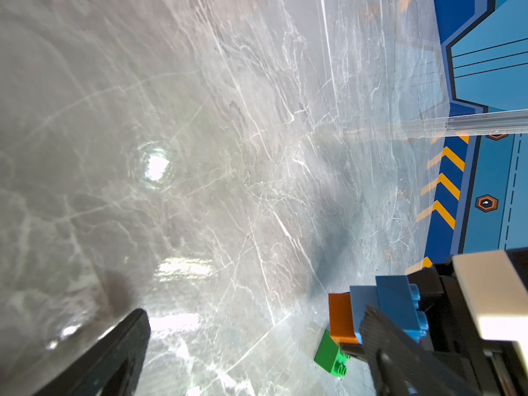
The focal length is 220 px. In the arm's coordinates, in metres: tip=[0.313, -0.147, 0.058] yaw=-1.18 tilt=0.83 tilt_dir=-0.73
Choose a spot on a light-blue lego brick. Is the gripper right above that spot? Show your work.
Light-blue lego brick: pixel (363, 294)
Where the gripper would land: (203, 281)
Offset right in the picture ≈ 0.102 m
Offset up in the picture ≈ -0.028 m
Picture right, in the arm's axes = (cos(yaw), sin(yaw)) = (cos(-1.18), sin(-1.18)) = (0.381, -0.925)
Picture up, in the arm's axes = (-sin(yaw), cos(yaw)) = (0.925, 0.381)
Move = offset right * picture right + offset up * picture up = 0.102 * (0.381, -0.925) + (-0.028) * (0.925, 0.381) = (0.013, -0.105) m
Target = tip + move = (0.313, -0.147) + (0.013, -0.105) = (0.326, -0.252) m
Distance to move = sqrt(0.013^2 + (-0.105)^2) = 0.106 m
Lined up (within 0.02 m)? 0.106 >= 0.02, so no
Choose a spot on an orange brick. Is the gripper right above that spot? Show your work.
Orange brick: pixel (341, 322)
Where the gripper would land: (203, 281)
Offset right in the picture ≈ 0.097 m
Offset up in the picture ≈ -0.054 m
Picture right, in the arm's axes = (cos(yaw), sin(yaw)) = (cos(-1.18), sin(-1.18)) = (0.381, -0.925)
Picture up, in the arm's axes = (-sin(yaw), cos(yaw)) = (0.925, 0.381)
Move = offset right * picture right + offset up * picture up = 0.097 * (0.381, -0.925) + (-0.054) * (0.925, 0.381) = (-0.013, -0.110) m
Target = tip + move = (0.313, -0.147) + (-0.013, -0.110) = (0.300, -0.257) m
Distance to move = sqrt((-0.013)^2 + (-0.110)^2) = 0.111 m
Lined up (within 0.02 m)? 0.111 >= 0.02, so no
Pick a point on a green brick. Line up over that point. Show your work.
Green brick: pixel (330, 359)
Where the gripper would land: (203, 281)
Offset right in the picture ≈ 0.132 m
Offset up in the picture ≈ -0.123 m
Picture right, in the arm's axes = (cos(yaw), sin(yaw)) = (cos(-1.18), sin(-1.18)) = (0.381, -0.925)
Picture up, in the arm's axes = (-sin(yaw), cos(yaw)) = (0.925, 0.381)
Move = offset right * picture right + offset up * picture up = 0.132 * (0.381, -0.925) + (-0.123) * (0.925, 0.381) = (-0.063, -0.169) m
Target = tip + move = (0.313, -0.147) + (-0.063, -0.169) = (0.250, -0.316) m
Distance to move = sqrt((-0.063)^2 + (-0.169)^2) = 0.180 m
Lined up to begin with (within 0.02 m)? 0.180 >= 0.02, so no
